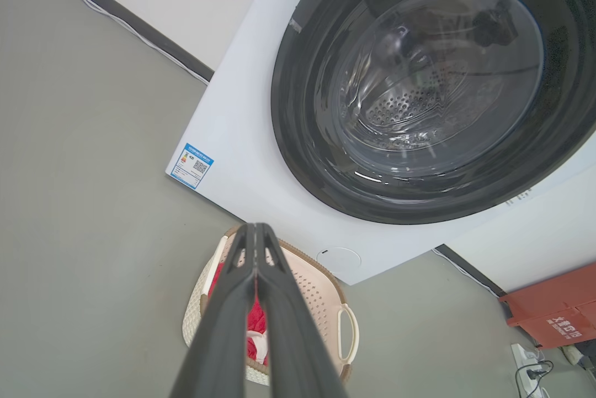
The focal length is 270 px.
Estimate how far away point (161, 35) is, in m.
1.005
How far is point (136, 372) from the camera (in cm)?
42.5
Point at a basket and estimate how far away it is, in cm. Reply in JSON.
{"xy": [318, 283], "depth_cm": 60.7}
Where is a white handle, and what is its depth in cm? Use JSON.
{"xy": [347, 360], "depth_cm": 48.9}
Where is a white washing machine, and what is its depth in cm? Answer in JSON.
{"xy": [396, 115], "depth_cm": 50.1}
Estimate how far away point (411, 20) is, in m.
0.391
